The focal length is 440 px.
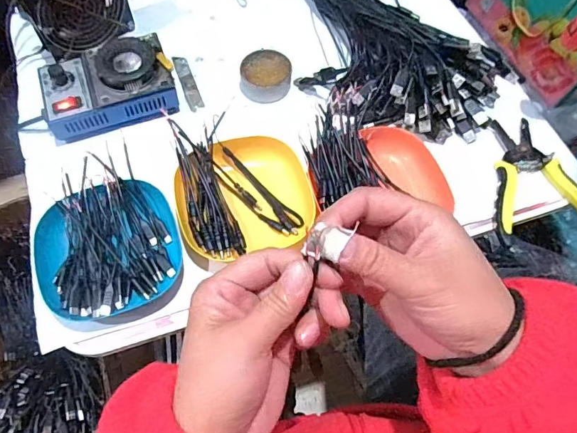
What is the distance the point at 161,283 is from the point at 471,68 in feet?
1.371

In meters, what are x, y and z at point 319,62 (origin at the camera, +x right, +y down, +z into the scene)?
(0.038, -0.198, 0.570)

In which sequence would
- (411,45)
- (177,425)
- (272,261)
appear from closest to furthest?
(177,425) < (272,261) < (411,45)

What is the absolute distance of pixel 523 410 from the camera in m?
0.234

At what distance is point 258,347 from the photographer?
9.06 inches

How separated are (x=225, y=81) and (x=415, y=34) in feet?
0.763

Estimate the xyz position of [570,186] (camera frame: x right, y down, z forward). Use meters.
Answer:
(0.299, -0.032, 0.499)

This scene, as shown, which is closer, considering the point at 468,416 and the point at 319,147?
the point at 468,416

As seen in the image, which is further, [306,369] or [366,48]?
[306,369]

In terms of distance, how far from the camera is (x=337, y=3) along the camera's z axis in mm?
560

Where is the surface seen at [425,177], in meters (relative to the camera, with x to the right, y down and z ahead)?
(0.143, -0.041, 0.481)

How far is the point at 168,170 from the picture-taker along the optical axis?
1.486 ft

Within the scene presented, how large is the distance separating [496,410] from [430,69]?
0.373 meters

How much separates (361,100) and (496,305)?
0.328m

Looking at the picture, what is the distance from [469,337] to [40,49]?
0.593 m

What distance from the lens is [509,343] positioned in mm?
243

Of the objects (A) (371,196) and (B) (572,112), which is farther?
(B) (572,112)

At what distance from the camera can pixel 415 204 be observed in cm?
25.9

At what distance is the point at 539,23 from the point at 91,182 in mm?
868

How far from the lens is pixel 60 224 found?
430 millimetres

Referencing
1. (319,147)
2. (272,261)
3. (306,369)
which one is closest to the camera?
(272,261)

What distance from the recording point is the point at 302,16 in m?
0.610

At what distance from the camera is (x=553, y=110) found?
3.082 ft
